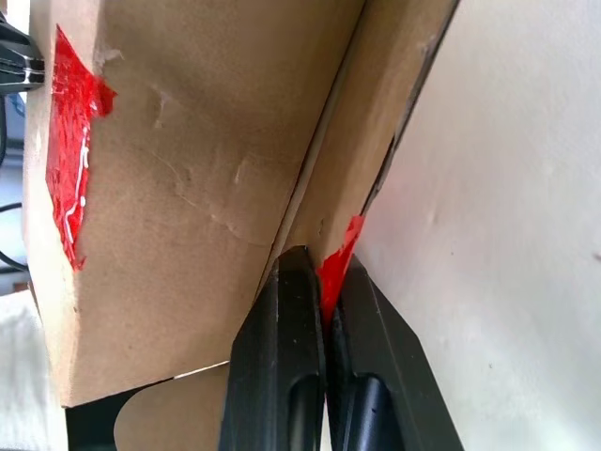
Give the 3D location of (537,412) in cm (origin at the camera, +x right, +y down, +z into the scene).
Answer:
(5.8, 4.5, 8.5)

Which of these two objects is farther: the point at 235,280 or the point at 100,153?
the point at 235,280

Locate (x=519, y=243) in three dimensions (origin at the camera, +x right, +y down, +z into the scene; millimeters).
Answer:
(53, 5, 84)

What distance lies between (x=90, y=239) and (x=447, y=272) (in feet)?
0.277

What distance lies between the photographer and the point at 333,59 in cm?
8.4

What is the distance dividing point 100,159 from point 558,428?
4.46 inches

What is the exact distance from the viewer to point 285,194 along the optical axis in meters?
0.100

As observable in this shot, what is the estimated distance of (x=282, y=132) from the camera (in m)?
0.089

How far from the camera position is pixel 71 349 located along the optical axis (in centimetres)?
9.3

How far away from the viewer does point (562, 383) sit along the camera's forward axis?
81 millimetres

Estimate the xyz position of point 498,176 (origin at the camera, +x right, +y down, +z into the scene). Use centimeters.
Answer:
(4.9, -1.1, 8.6)

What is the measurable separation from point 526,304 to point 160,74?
0.302 ft

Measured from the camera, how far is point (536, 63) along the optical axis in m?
0.080

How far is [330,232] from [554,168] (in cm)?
5.1

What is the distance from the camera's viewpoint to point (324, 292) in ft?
0.226

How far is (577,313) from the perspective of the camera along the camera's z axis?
0.078 meters

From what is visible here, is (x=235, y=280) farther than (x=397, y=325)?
Yes

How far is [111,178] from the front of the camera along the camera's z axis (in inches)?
2.77

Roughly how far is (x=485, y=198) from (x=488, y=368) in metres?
0.042

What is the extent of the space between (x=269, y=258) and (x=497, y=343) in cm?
6.3
